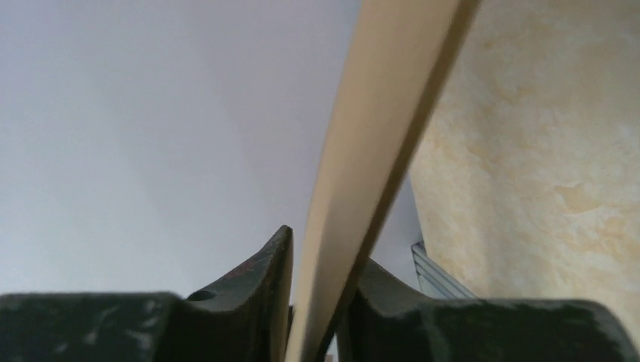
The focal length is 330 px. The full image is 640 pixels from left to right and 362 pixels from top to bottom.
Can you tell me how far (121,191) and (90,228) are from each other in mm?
84

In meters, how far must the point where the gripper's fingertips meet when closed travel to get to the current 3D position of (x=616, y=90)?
0.246

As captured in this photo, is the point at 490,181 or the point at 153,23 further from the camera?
the point at 153,23

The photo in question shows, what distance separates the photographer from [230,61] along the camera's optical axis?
0.539 meters

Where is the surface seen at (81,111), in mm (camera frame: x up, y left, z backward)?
(111, 373, -502)

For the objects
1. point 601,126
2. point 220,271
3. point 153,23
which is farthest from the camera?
point 220,271

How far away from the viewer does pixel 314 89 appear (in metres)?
0.583

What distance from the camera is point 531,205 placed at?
13.69 inches

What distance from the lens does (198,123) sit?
0.551 metres

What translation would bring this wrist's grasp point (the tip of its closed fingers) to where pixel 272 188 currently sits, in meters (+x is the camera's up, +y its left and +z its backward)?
(0.010, 0.086, -0.464)

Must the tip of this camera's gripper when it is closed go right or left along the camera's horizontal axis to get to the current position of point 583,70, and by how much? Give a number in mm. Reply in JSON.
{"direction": "right", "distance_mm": 205}

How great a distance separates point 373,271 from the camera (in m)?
0.091

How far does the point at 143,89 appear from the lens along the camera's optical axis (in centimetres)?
51.7

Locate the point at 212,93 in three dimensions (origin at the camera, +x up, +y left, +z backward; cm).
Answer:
(15.0, 18.1, -54.5)

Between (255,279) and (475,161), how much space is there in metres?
0.393

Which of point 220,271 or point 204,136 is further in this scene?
point 220,271

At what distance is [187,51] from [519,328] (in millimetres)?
585

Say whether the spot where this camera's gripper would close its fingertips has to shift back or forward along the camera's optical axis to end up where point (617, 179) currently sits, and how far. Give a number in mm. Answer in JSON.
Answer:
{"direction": "forward", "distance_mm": 103}

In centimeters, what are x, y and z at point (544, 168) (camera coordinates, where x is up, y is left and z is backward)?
(1.4, -21.8, -31.5)

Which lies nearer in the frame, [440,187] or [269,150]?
[440,187]

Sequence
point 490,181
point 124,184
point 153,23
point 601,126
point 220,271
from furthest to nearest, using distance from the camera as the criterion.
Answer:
point 220,271 > point 124,184 > point 153,23 > point 490,181 > point 601,126

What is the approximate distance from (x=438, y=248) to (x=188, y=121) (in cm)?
50.2

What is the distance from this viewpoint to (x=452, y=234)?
541mm

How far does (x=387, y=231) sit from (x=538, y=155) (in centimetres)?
42.1

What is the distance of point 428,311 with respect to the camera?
0.040m

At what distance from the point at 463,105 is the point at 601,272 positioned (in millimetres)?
219

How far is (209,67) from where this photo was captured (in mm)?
533
